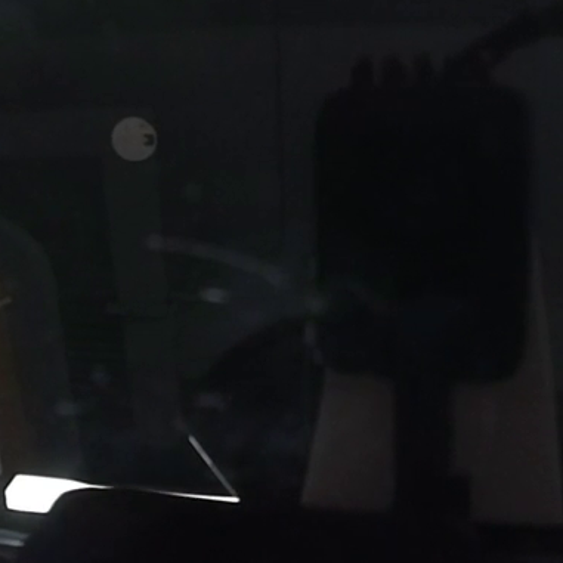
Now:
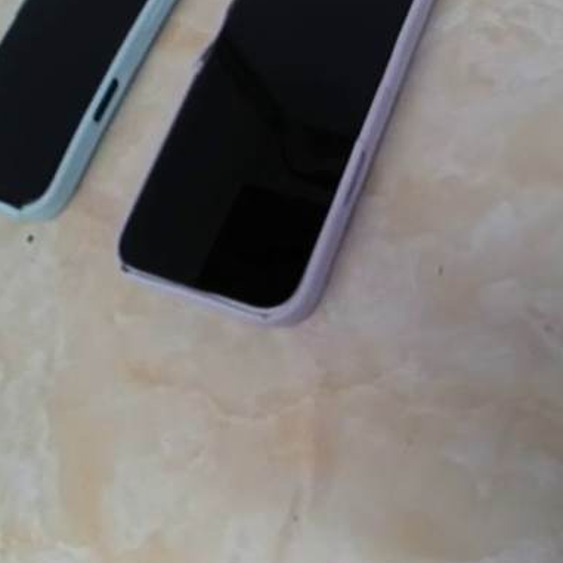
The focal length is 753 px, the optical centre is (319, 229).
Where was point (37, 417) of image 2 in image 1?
out of view
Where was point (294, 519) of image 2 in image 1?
out of view
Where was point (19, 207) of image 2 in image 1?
out of view
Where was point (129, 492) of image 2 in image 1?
out of view
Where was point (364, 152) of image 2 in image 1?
out of view
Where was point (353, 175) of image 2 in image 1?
out of view
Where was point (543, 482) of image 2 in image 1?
out of view
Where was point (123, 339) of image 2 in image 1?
out of view
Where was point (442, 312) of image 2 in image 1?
out of view
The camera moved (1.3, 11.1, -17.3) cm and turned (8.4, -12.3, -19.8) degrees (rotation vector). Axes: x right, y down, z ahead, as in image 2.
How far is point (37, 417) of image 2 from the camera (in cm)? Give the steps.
In image 1: out of view, so can't triangulate
Estimated depth ≈ 24.8 cm
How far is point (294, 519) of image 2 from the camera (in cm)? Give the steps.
In image 1: out of view, so can't triangulate
Estimated depth ≈ 21.1 cm
